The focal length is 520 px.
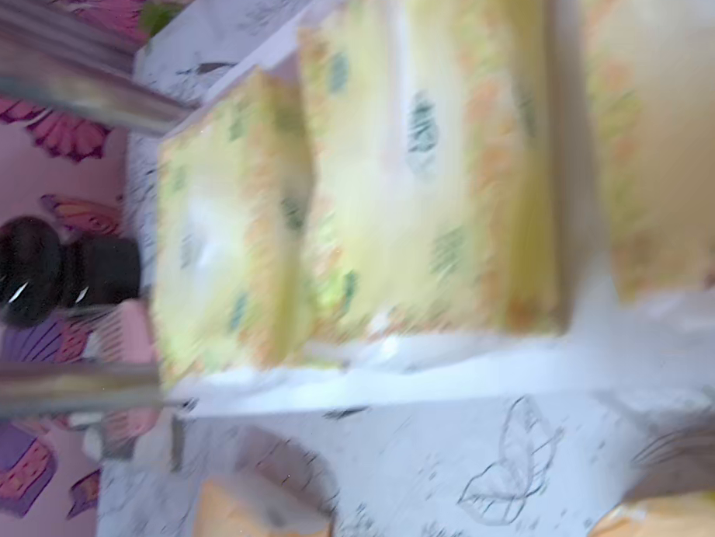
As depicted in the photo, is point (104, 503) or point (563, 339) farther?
point (104, 503)

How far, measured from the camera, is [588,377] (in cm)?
14.9

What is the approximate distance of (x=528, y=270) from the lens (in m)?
0.144

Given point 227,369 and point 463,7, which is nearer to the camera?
point 463,7

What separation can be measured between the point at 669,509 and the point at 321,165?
0.165m

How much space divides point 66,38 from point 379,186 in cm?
68.2

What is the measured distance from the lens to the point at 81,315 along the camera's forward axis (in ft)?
1.985

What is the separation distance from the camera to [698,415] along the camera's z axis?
17.7 cm

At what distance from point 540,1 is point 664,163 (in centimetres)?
9.7

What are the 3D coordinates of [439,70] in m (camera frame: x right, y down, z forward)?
(0.027, -0.058, 0.164)

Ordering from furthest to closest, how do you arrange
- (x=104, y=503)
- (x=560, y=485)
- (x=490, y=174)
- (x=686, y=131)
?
(x=104, y=503) → (x=560, y=485) → (x=490, y=174) → (x=686, y=131)

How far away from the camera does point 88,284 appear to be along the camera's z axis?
23.56 inches

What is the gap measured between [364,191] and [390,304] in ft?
0.139

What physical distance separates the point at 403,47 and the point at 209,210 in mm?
116

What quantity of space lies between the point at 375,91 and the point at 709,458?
0.178 m

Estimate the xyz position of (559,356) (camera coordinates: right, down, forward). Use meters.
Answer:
(0.065, 0.026, 0.157)

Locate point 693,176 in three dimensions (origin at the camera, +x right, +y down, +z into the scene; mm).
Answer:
(65, -17, 90)

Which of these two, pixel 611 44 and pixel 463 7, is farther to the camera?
pixel 463 7

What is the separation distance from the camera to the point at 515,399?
9.54 inches

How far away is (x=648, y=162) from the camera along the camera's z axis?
0.321ft

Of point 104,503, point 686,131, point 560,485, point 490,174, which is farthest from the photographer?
point 104,503

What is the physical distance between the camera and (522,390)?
0.547 ft

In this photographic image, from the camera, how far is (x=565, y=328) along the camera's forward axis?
156 mm
